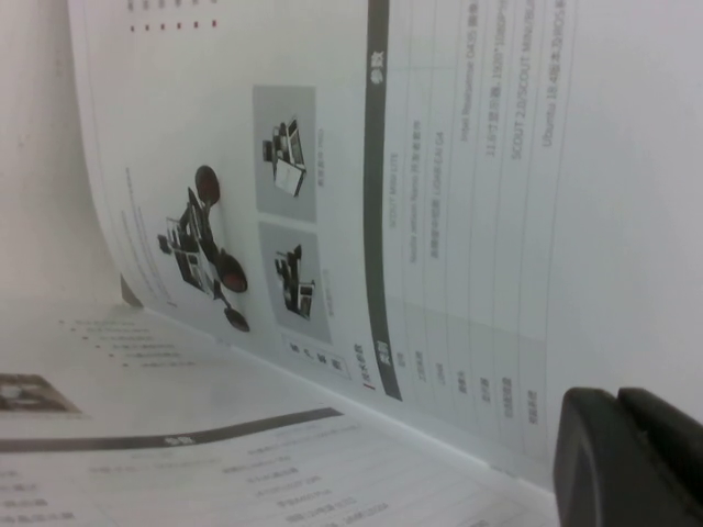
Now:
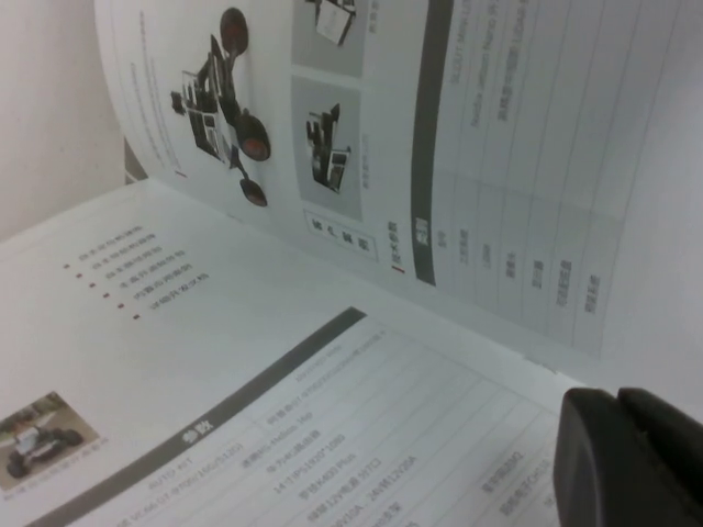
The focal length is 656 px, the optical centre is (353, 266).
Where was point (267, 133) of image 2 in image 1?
[243, 269]
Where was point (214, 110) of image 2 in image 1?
[196, 250]
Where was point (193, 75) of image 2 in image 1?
[176, 221]
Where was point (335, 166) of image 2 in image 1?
[304, 296]
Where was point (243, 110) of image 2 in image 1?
[220, 250]
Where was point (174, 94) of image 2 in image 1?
[160, 237]
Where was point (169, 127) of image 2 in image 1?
[158, 264]
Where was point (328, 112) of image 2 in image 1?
[292, 251]
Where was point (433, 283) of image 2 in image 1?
[400, 399]
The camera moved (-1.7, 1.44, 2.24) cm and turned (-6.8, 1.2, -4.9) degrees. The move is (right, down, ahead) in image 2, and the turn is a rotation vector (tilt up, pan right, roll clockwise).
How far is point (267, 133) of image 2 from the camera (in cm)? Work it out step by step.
In image 1: (243, 269)
Lens distortion: small
With the camera's turn undone = (243, 269) rotated by (6.8, -1.2, 4.9) degrees = (231, 181)
Parallax in y = 181 - 133 = 48 px
Pixels from centre = 181 - 266 = -85 px
Depth = (focal length · move down - pixels from centre · move ahead) / parallax = (656 · 1.44 - (-85) · 2.24) / 48 = (944.64 - (-190.4)) / 48 = 1135.04 / 48 = 23.6 cm
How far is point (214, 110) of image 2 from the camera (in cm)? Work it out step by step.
In image 1: (196, 250)
Lens distortion: small
With the camera's turn undone = (196, 250) rotated by (6.8, -1.2, 4.9) degrees = (185, 157)
Parallax in y = 157 - 110 = 47 px
Pixels from centre = 157 - 266 = -109 px
Depth = (focal length · move down - pixels from centre · move ahead) / parallax = (656 · 1.44 - (-109) · 2.24) / 47 = (944.64 - (-244.16)) / 47 = 1188.8 / 47 = 25.3 cm
